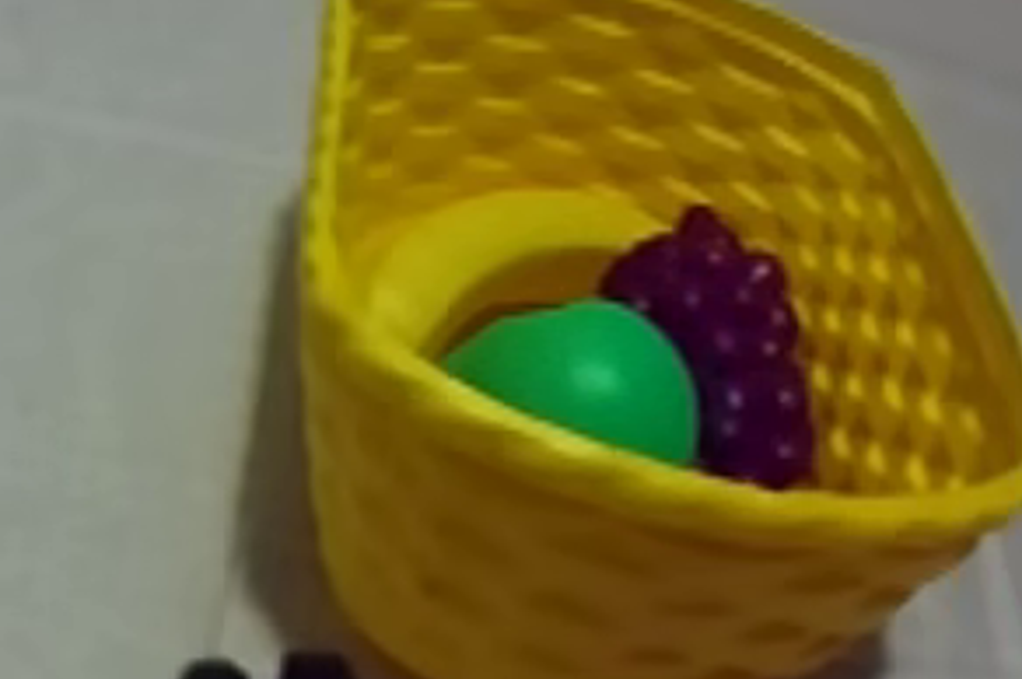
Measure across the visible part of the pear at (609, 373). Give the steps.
True span ≈ 5.8 cm
Edge pixels: (487, 325), (698, 409)
Span in pixels = √((698 - 487)² + (409 - 325)²) = 227 px
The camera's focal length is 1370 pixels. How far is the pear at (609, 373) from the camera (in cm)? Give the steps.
Depth = focal length × true span / span in pixels = 1370 × 5.8 / 227 = 35.0 cm
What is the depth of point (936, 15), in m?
0.613
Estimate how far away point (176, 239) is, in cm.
41.9
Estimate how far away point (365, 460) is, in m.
0.269
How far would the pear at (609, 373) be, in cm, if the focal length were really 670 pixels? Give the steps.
Depth = focal length × true span / span in pixels = 670 × 5.8 / 227 = 17.1 cm
